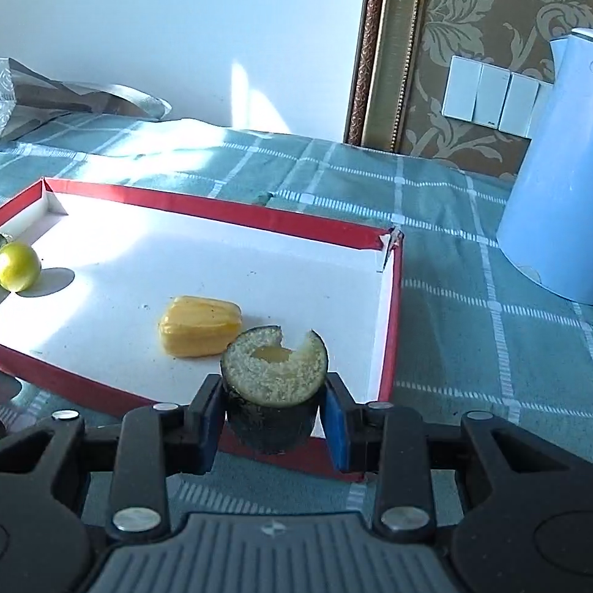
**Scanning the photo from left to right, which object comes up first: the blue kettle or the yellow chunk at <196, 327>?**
the yellow chunk

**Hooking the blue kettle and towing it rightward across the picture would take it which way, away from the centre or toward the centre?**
away from the centre

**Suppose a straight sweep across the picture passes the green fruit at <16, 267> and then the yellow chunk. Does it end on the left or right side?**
right

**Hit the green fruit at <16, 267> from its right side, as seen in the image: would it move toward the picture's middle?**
no

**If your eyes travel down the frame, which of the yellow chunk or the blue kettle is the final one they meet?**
the yellow chunk

